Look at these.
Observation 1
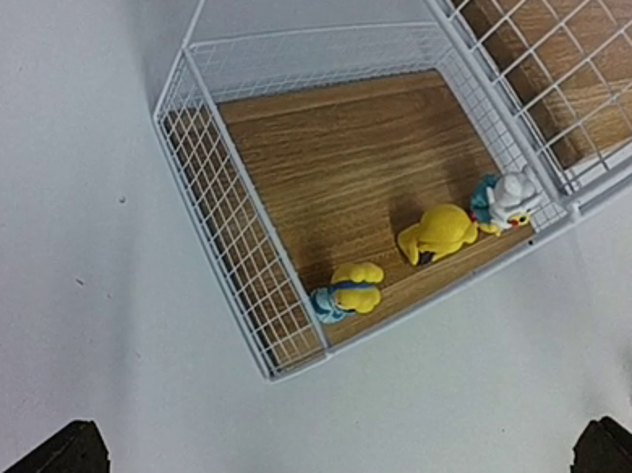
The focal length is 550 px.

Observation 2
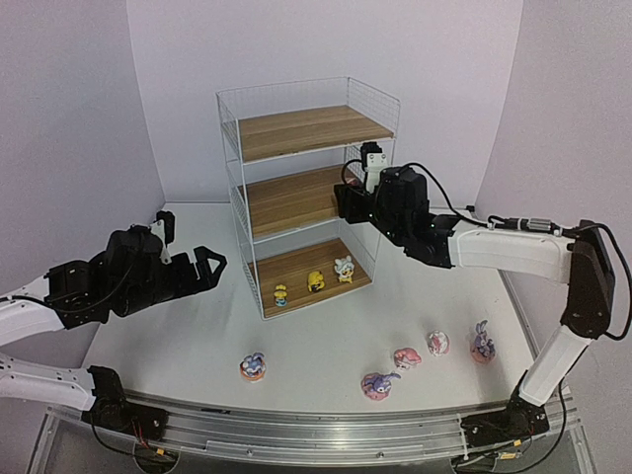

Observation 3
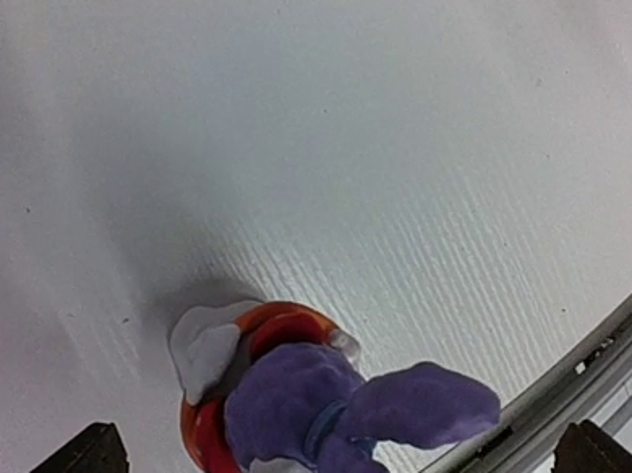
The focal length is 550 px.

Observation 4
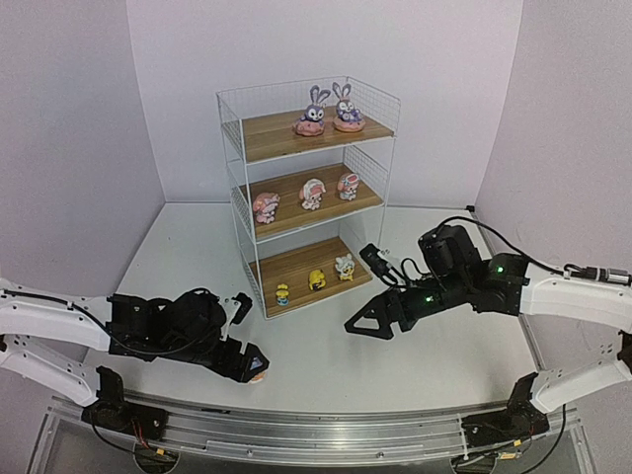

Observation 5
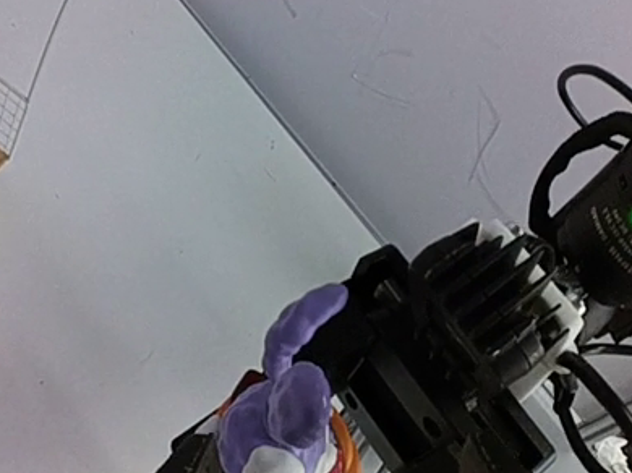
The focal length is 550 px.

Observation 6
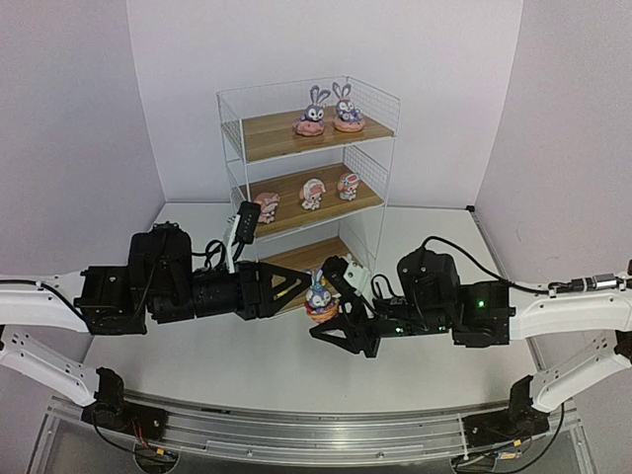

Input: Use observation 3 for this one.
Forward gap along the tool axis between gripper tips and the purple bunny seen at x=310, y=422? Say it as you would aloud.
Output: one centimetre
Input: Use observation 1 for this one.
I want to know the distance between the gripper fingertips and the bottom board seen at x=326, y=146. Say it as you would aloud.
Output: thirty-four centimetres
